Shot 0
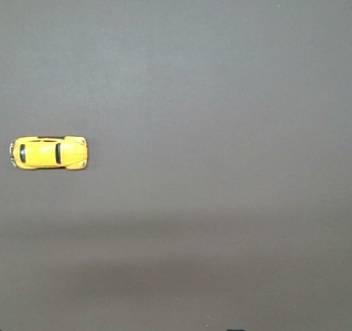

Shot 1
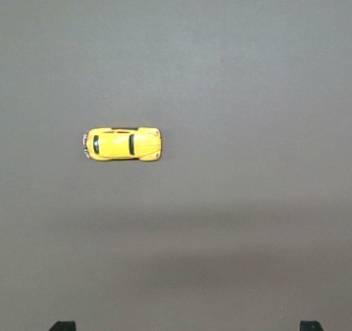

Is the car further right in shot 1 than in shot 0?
yes
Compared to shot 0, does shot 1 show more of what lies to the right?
no
